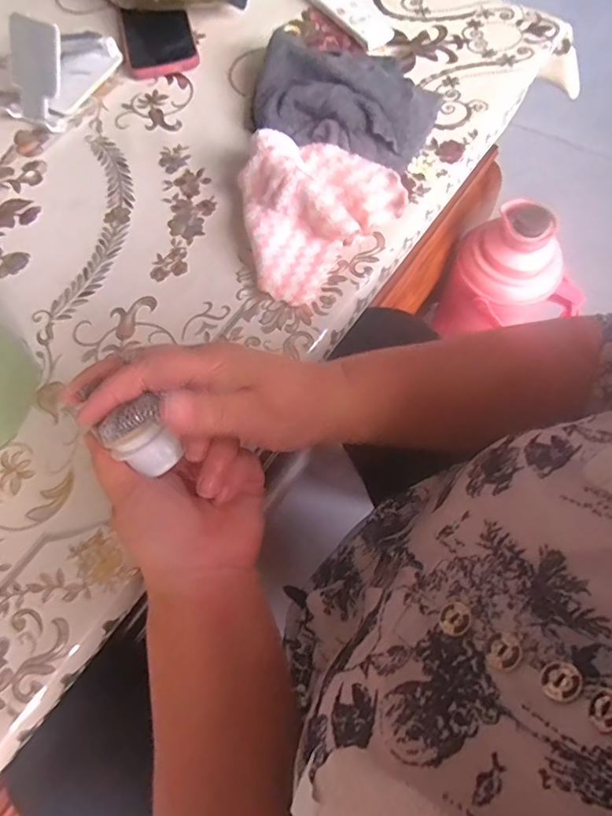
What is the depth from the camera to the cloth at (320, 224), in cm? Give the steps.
Opposite edges: (287, 135), (287, 304)
True size parallel to the image plane: about 15.6 cm
Apparent size = 304 - 135 = 169 px
Focal length: about 500 px
Distance from the camera = focal length * true size / apparent size = 500 * 15.6 / 169 = 46.2 cm
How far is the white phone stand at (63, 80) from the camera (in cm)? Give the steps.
Opposite edges: (54, 24), (54, 132)
True size parallel to the image plane: about 11.6 cm
Apparent size = 132 - 24 = 108 px
Distance from the camera = focal length * true size / apparent size = 500 * 11.6 / 108 = 53.7 cm
